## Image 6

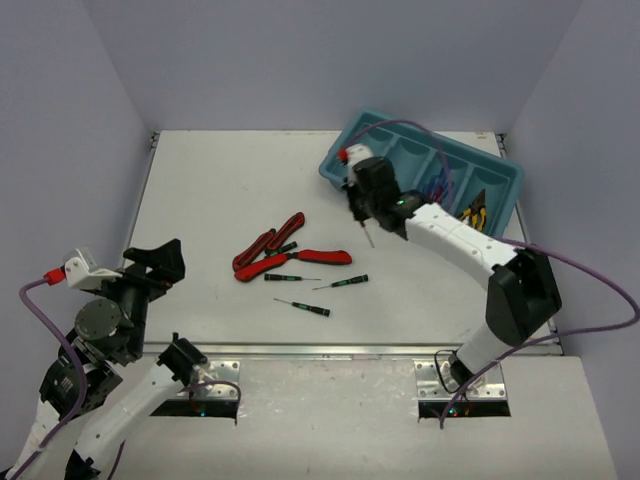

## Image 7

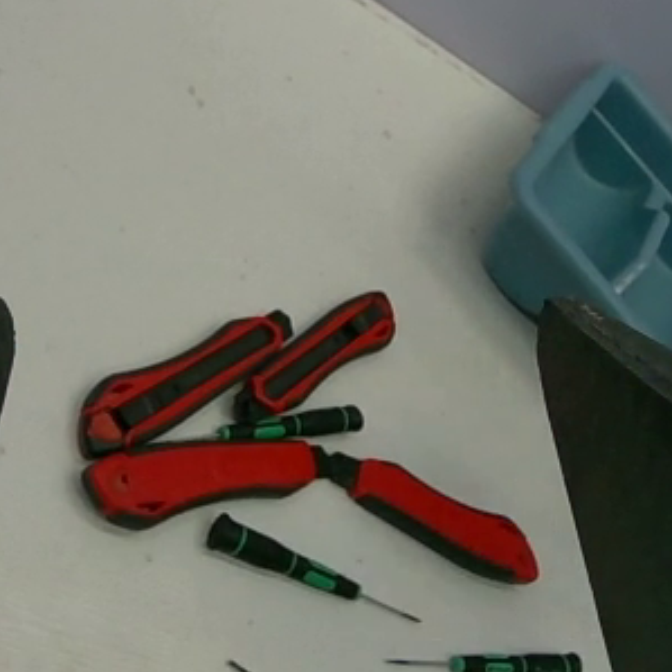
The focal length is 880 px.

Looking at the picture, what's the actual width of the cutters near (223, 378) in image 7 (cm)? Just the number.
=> 3
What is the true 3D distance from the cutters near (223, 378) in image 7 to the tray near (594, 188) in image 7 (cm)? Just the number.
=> 51
